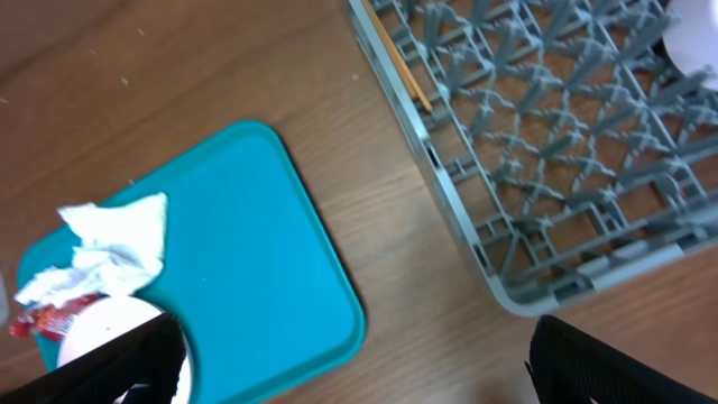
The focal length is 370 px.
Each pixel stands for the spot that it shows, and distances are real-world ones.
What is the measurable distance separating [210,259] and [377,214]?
0.214 m

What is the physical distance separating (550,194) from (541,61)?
0.462 feet

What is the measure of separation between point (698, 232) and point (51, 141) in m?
0.736

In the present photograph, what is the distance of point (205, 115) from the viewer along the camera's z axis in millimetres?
463

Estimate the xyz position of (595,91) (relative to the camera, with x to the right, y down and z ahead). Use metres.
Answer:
(0.239, -0.109, 0.361)

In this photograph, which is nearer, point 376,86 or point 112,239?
point 376,86

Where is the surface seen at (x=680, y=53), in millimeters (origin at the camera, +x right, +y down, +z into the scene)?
(281, -127, 312)

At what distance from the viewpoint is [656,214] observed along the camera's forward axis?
0.349 metres

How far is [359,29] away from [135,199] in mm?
352

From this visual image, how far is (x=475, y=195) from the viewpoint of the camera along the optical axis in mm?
389

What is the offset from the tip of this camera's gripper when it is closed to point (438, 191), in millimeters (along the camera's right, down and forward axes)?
(78, -43, 248)

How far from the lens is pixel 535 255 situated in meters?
0.368

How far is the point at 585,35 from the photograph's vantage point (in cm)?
36.9

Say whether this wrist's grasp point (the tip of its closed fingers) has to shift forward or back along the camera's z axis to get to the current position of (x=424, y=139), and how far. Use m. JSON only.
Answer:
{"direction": "forward", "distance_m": 0.212}

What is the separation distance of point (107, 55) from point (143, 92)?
3.24 inches

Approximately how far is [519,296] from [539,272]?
8.1 centimetres

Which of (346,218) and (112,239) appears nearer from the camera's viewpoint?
(346,218)

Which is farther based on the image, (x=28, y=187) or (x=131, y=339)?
(x=28, y=187)

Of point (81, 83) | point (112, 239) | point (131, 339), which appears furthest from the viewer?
point (81, 83)

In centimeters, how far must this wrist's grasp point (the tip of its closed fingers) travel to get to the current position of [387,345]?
33.6

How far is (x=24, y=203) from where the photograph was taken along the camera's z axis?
513 millimetres

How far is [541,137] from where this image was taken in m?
0.379

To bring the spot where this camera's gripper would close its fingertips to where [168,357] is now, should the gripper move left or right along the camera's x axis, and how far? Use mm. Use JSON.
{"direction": "left", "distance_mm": 46}

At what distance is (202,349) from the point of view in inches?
17.47

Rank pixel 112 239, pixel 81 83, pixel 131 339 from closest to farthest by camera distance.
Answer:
pixel 131 339 → pixel 112 239 → pixel 81 83

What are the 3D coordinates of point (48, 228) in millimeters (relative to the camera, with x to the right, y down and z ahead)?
(-427, 39, 502)

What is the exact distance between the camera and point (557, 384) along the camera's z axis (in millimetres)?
84
